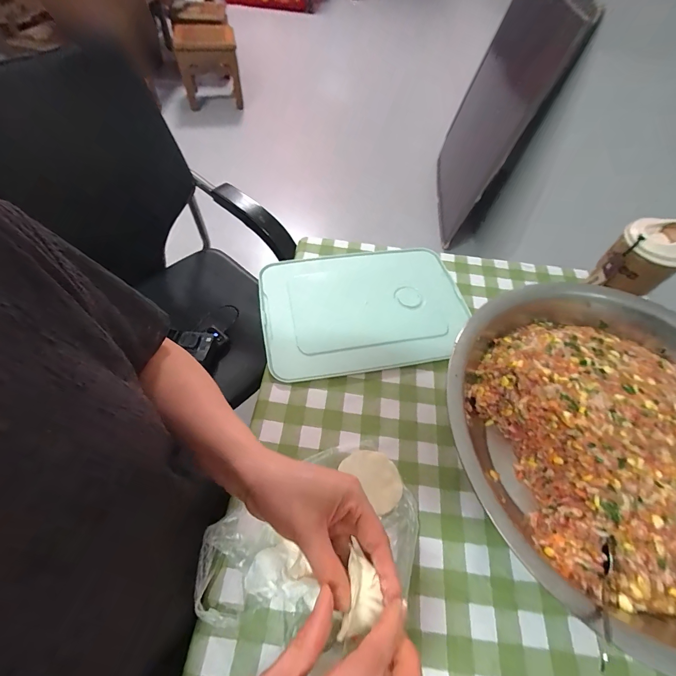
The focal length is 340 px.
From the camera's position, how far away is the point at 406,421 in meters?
0.432

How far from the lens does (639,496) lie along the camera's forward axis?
335mm

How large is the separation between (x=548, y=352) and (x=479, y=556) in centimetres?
23.9

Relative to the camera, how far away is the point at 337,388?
449 millimetres

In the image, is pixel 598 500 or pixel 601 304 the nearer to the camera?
pixel 598 500

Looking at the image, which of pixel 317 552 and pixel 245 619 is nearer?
pixel 317 552

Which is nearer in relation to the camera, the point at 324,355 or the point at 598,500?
the point at 598,500

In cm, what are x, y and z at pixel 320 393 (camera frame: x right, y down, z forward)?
(-2.2, 7.1, 44.2)

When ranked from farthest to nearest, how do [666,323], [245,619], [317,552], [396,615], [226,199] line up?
1. [226,199]
2. [666,323]
3. [245,619]
4. [317,552]
5. [396,615]

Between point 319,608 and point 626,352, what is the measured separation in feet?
1.464

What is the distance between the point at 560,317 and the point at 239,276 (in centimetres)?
81.7

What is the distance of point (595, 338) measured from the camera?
431mm

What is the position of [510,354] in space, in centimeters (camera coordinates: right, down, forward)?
(21.3, 2.0, 42.4)

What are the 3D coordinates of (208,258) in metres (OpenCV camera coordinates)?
(-0.389, -0.239, 1.031)

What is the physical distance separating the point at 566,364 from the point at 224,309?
782 millimetres

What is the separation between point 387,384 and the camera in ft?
1.501

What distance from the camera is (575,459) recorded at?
1.215ft

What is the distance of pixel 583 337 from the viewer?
0.430 meters

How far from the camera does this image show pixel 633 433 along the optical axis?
0.363m

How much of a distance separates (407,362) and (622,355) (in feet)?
0.843

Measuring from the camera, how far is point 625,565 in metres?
0.312

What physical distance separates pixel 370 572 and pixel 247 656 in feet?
0.507

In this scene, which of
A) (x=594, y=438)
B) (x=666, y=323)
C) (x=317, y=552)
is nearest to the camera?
(x=317, y=552)
